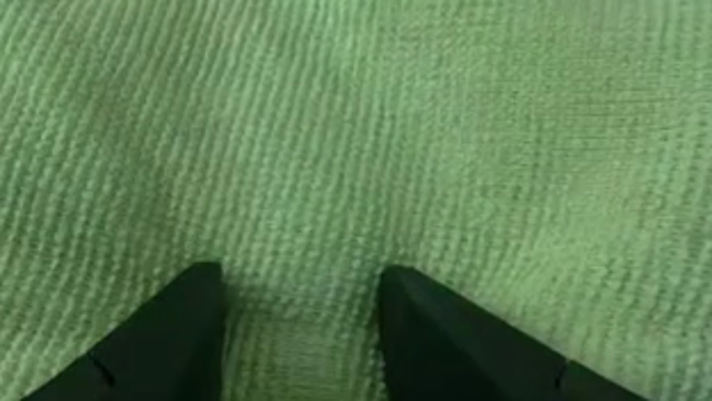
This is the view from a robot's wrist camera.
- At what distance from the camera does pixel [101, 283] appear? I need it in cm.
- about 9.7cm
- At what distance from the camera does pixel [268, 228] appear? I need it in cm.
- about 10.4cm
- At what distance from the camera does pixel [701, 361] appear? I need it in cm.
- about 9.7cm
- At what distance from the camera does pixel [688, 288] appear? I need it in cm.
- about 10.1cm
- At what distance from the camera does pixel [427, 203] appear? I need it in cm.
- about 11.1cm
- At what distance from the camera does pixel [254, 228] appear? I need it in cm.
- about 10.4cm
